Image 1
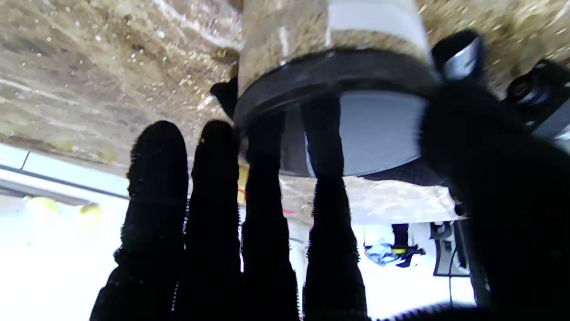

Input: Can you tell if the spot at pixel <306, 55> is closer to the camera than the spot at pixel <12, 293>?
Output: Yes
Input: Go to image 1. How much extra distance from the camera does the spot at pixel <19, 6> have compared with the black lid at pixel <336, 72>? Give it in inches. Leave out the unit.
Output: 3.0
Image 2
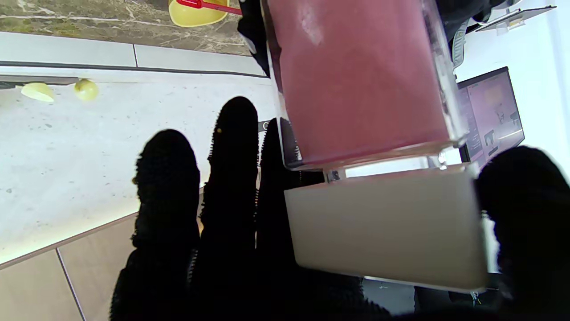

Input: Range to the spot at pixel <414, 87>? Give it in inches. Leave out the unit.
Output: 2.7
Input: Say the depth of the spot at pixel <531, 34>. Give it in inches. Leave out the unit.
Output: 57.2
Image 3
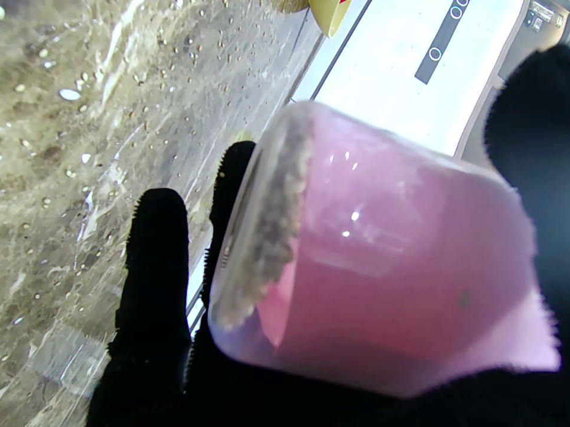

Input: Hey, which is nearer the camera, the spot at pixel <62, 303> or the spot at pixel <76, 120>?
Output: spot at pixel <76, 120>
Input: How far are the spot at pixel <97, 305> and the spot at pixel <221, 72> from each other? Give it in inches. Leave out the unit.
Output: 7.6
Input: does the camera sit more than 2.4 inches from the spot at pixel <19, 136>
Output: Yes
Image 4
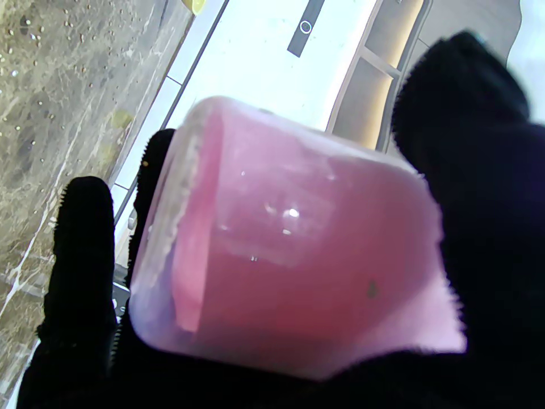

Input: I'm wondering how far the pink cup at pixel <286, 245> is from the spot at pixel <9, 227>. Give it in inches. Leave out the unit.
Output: 9.9
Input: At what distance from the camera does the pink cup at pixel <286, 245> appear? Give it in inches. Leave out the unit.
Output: 2.9
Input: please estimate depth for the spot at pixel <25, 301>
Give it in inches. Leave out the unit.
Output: 12.2
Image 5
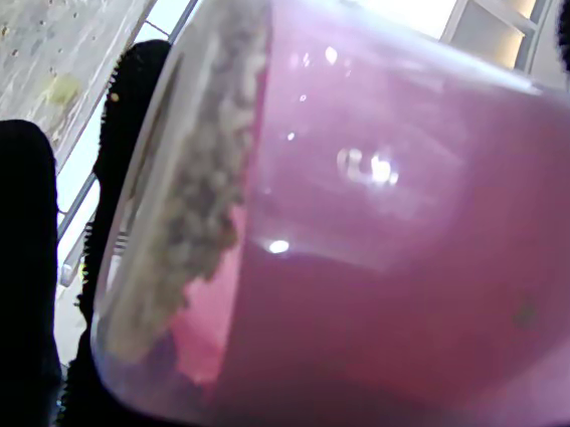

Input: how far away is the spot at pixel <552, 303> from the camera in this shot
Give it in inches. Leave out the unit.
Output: 3.0
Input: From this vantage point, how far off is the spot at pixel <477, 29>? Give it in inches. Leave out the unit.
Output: 30.2
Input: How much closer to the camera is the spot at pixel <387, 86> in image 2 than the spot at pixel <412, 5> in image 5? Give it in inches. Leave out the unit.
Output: 26.0
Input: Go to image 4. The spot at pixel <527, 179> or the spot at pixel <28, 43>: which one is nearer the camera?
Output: spot at pixel <527, 179>
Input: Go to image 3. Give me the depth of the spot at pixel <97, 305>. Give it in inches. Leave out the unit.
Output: 9.7
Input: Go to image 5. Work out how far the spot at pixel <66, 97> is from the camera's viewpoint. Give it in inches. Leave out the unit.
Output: 15.9
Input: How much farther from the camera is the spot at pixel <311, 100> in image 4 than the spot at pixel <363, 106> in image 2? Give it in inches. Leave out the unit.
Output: 25.0
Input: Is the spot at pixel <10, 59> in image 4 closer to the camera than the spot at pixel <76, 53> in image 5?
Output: Yes
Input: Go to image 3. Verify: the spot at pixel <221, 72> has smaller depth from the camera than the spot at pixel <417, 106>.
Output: Yes
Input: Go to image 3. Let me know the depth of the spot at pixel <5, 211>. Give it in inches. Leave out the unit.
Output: 5.0
